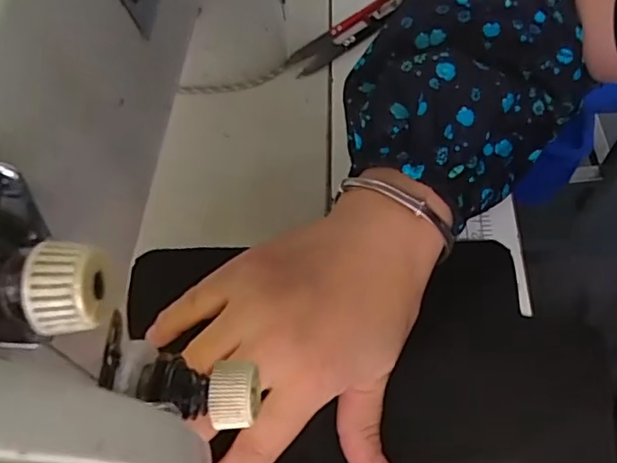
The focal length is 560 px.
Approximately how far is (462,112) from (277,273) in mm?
119

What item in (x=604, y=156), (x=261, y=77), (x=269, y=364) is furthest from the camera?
(x=604, y=156)

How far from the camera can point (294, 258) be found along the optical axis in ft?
0.868

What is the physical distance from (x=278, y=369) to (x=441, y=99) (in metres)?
0.151

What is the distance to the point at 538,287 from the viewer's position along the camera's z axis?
0.470 metres

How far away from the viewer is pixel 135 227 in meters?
0.170

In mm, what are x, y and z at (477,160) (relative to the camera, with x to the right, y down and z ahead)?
(86, -35, 276)

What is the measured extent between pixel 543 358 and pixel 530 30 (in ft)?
0.588

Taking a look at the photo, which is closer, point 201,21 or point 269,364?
point 269,364

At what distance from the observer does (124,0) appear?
159 mm

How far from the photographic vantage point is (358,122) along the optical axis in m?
0.298

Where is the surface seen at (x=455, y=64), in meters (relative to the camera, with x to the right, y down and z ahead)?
(0.075, -0.085, 0.281)

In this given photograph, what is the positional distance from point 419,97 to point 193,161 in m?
0.150

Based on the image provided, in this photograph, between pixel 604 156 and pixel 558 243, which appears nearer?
pixel 604 156

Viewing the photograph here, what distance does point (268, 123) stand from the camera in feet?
1.232

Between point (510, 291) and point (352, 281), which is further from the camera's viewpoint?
point (510, 291)

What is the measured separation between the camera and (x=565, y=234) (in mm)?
1183

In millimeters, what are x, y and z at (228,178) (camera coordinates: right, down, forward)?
(-47, -32, 362)

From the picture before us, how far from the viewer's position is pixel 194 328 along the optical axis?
275 mm

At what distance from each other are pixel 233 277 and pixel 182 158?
122 mm

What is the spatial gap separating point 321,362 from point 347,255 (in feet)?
0.166

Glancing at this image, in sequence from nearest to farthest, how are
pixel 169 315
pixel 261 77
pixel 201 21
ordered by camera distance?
pixel 169 315 < pixel 201 21 < pixel 261 77

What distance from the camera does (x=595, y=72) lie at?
33.4cm
